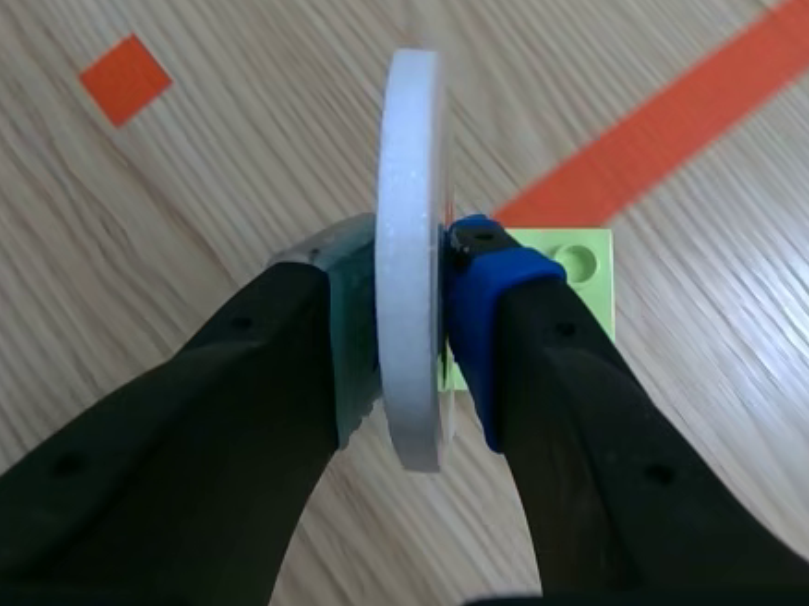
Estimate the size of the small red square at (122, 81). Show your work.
True size ≈ 2.0 cm
Endpoints: (97, 102), (152, 58)
Apparent size = √((152 - 97)² + (102 - 58)²) = 70 px
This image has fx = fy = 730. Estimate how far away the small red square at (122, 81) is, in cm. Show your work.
Distance = focal length × true size / apparent size = 730 × 2.0 / 70 = 20.9 cm
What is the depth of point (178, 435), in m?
0.070
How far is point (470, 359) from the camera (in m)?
0.108
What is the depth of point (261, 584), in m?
0.090
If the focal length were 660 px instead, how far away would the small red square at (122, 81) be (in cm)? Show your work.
Distance = focal length × true size / apparent size = 660 × 2.0 / 70 = 18.9 cm
